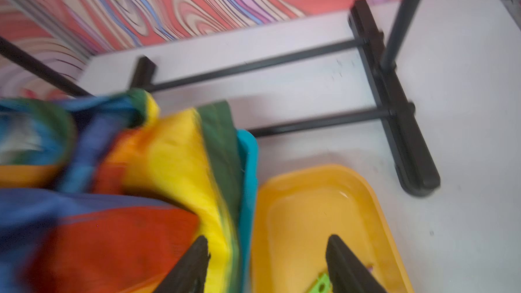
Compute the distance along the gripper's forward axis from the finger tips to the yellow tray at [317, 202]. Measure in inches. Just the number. 6.5
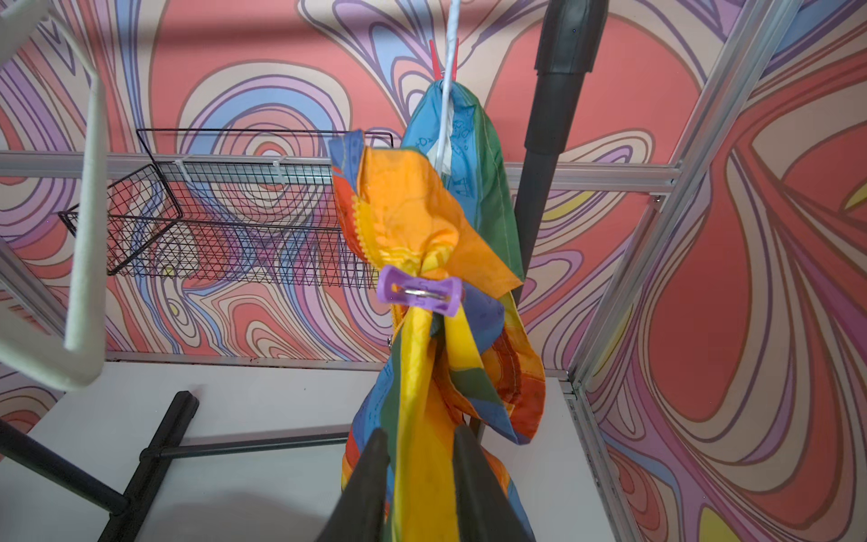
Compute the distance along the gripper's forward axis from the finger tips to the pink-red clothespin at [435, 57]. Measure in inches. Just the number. 16.2
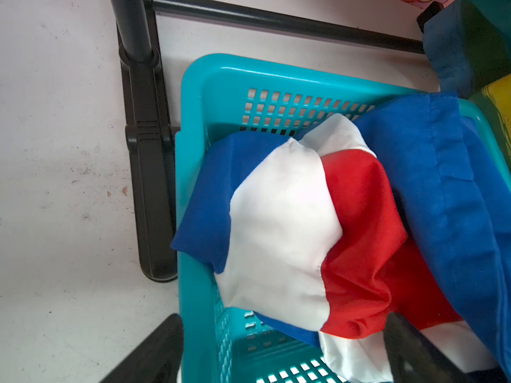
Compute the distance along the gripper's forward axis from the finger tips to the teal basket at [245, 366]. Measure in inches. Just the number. 2.4
